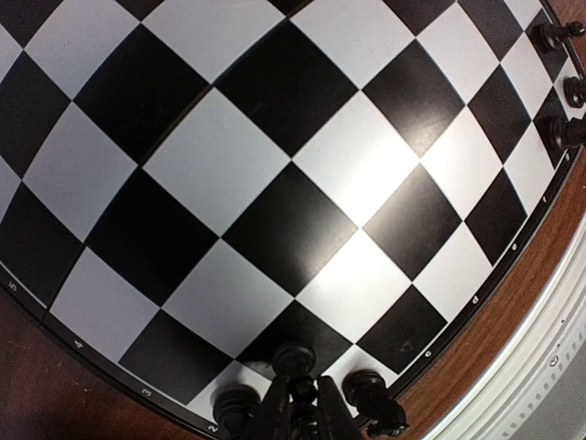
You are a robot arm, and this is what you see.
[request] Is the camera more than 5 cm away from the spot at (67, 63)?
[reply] Yep.
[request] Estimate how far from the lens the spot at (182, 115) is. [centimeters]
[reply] 8.0 cm.
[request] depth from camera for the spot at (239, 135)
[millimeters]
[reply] 85 mm.
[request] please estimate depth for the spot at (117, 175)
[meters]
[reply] 0.079 m.
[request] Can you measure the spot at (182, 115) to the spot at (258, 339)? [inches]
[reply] 3.0 in.
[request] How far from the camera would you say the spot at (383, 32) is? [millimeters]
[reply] 86 mm.
